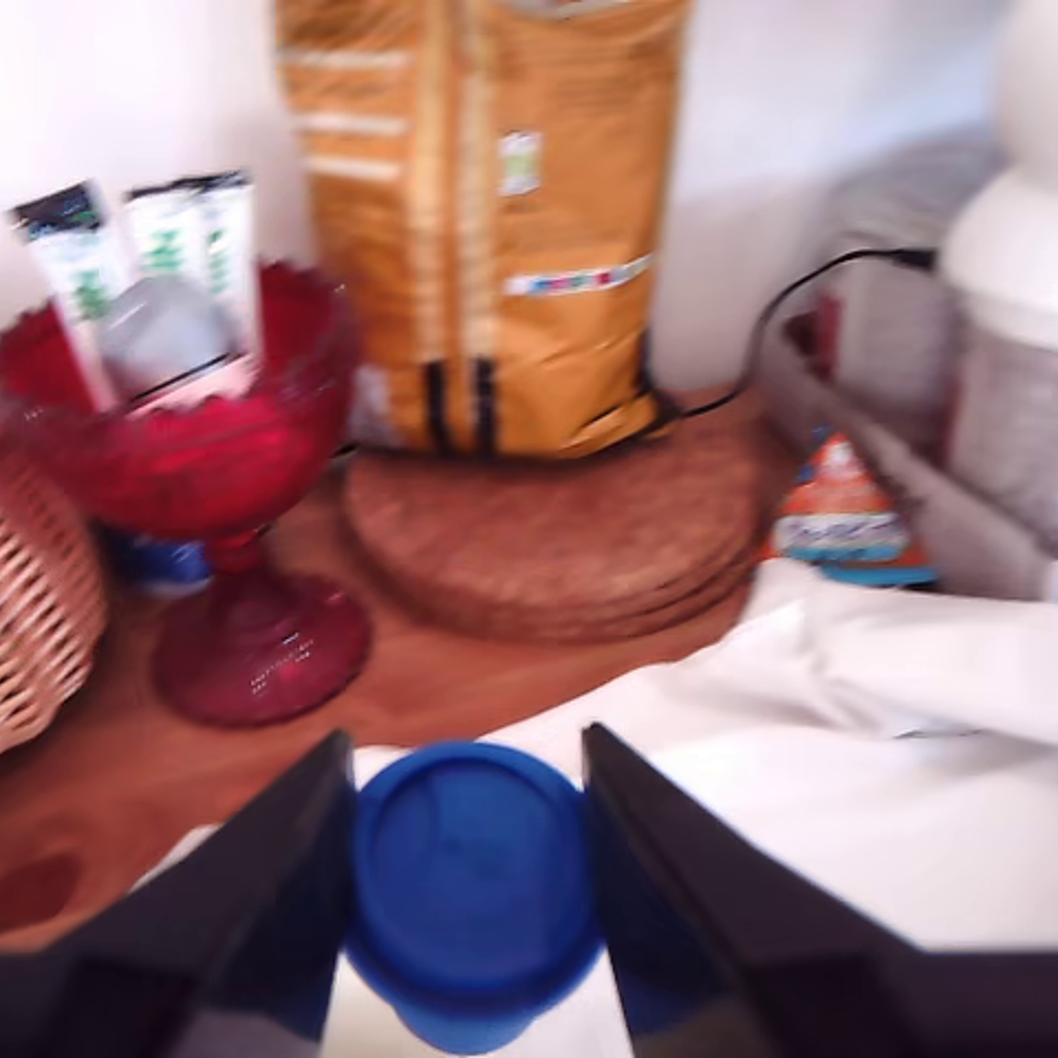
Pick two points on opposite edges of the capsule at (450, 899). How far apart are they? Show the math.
Physical span: about 2.8 cm
Edge pixels: (355, 899), (594, 899)
Span in the image = 594 - 355 = 239 px
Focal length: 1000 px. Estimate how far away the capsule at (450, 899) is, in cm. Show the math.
Depth = focal length * physical span / span in the image = 1000 * 2.8 / 239 = 11.7 cm
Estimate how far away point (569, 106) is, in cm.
41.0
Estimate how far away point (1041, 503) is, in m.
0.40
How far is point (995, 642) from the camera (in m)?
0.37
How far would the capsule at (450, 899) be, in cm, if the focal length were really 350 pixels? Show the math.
Depth = focal length * physical span / span in the image = 350 * 2.8 / 239 = 4.1 cm
